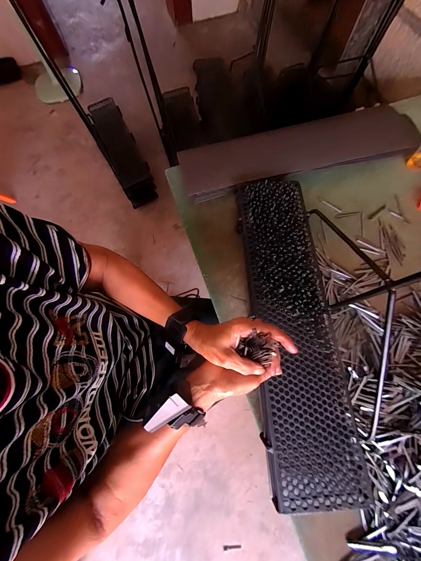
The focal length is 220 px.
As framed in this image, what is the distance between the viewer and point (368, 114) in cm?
63.3

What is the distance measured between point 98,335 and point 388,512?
1.794ft

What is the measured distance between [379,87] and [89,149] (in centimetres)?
154.5

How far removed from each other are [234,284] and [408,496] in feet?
1.503

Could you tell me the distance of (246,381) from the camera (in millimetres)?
312

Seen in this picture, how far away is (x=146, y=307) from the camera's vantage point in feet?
1.186

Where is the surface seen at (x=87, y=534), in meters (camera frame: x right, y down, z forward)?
(-0.137, 0.283, 0.247)

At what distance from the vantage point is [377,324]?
0.482 metres

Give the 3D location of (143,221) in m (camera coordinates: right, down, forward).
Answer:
(-0.377, -0.330, 1.248)

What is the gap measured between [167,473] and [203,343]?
0.899m

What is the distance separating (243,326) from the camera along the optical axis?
29.8 cm

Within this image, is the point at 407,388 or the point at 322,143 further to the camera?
the point at 322,143

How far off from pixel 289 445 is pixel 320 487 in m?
0.069

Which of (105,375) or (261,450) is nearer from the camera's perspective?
(105,375)

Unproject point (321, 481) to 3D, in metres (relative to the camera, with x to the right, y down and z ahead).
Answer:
(0.171, 0.310, 0.343)

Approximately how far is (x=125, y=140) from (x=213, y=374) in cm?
121.7

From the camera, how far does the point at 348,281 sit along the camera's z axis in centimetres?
51.2

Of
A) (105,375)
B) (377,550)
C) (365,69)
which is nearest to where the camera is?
(105,375)

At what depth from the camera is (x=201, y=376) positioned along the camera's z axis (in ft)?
1.049

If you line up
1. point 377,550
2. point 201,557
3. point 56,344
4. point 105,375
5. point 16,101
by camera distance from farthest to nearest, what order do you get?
1. point 16,101
2. point 201,557
3. point 377,550
4. point 105,375
5. point 56,344

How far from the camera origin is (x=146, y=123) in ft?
4.728

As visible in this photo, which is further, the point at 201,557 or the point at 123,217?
the point at 123,217

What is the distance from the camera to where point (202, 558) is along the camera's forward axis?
0.799m
